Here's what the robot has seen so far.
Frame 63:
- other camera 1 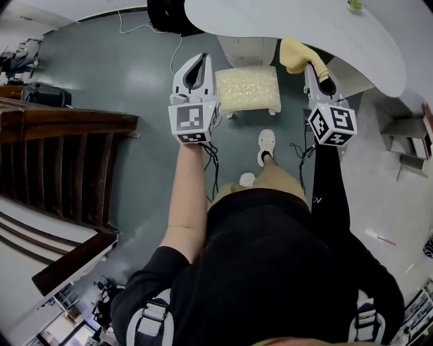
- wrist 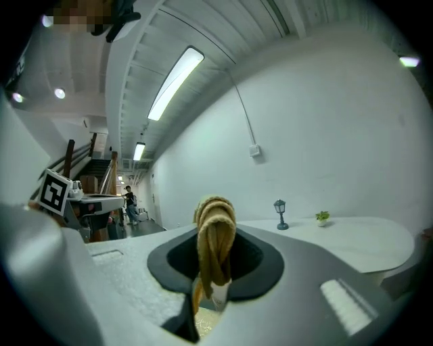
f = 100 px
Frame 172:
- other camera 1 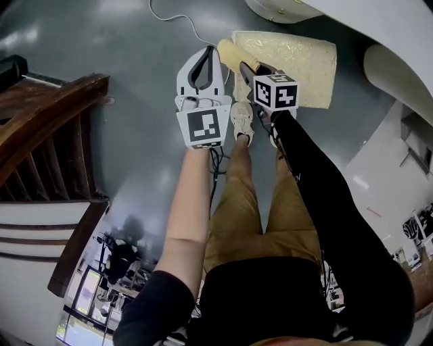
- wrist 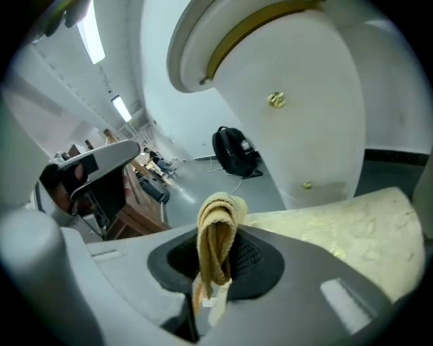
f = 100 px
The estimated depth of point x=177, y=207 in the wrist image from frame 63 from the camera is 1.9 m.
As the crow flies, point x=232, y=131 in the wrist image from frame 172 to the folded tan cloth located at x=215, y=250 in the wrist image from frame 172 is 0.9 m.
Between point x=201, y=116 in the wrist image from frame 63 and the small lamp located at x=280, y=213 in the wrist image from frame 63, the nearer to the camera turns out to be the small lamp located at x=280, y=213 in the wrist image from frame 63.
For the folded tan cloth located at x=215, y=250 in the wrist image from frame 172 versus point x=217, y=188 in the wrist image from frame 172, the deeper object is point x=217, y=188 in the wrist image from frame 172.
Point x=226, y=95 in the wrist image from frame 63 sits 1.0 m from the camera.
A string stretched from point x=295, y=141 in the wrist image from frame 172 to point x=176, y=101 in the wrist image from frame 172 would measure 1.6 m.
